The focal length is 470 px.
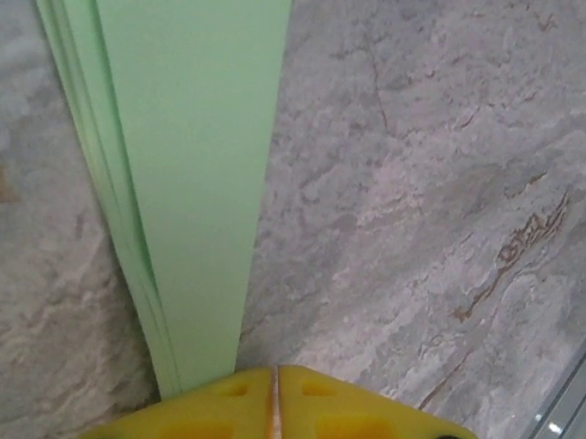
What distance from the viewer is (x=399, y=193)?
111 millimetres

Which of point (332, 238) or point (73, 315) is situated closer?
point (73, 315)

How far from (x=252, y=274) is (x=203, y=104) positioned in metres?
0.032

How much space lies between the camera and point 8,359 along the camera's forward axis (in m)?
0.061

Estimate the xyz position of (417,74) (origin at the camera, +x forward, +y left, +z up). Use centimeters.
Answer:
(10.7, -2.8, 3.3)

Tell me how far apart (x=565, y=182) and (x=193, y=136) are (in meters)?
0.153

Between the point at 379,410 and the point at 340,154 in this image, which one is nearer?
the point at 379,410

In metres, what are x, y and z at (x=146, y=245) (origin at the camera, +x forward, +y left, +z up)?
(0.071, 0.023, -0.004)

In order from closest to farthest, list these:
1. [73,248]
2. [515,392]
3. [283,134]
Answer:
1. [73,248]
2. [283,134]
3. [515,392]

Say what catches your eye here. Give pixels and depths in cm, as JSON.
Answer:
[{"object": "paper", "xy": [192, 107], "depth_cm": 7.2}]

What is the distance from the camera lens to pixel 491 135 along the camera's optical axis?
134 millimetres

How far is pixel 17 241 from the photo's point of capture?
0.059m

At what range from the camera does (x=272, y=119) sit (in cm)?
8.3

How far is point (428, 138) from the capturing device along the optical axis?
114mm

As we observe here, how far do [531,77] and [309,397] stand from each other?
0.119 m

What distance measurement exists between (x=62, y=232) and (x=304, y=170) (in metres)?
0.045

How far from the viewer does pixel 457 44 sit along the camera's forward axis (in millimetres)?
115

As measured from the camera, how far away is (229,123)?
77 mm
